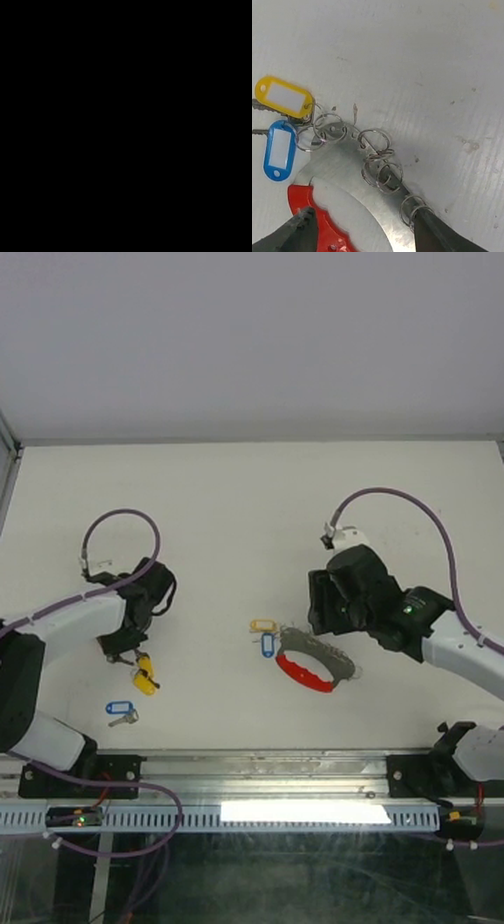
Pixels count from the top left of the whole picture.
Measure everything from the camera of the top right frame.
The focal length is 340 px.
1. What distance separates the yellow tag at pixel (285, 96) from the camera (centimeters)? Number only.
25.8
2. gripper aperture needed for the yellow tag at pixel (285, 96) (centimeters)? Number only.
2.4
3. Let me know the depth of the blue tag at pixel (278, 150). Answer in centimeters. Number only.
26.5
